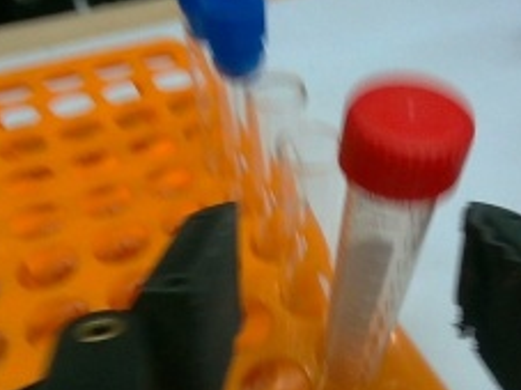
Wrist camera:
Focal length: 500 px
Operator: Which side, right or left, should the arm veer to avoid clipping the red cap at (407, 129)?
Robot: left
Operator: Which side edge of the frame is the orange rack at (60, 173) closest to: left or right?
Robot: left
